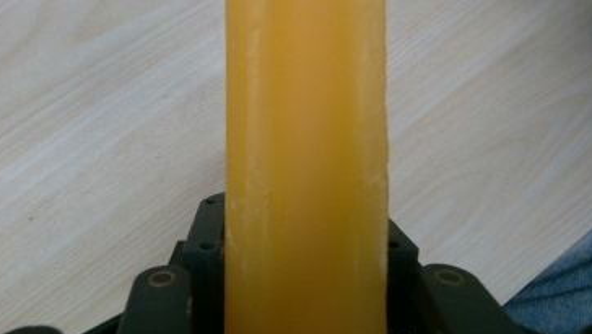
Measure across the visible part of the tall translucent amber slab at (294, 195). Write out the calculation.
True size ≈ 3.1 cm
Edges: (226, 195), (386, 195)
Apparent size = 386 - 226 = 160 px
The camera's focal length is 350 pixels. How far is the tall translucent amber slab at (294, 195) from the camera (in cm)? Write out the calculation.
Depth = focal length × true size / apparent size = 350 × 3.1 / 160 = 6.8 cm
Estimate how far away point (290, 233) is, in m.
0.065
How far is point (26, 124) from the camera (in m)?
0.169
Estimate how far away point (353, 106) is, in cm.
6.5
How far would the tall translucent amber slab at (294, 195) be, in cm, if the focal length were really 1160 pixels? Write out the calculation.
Depth = focal length × true size / apparent size = 1160 × 3.1 / 160 = 22.5 cm
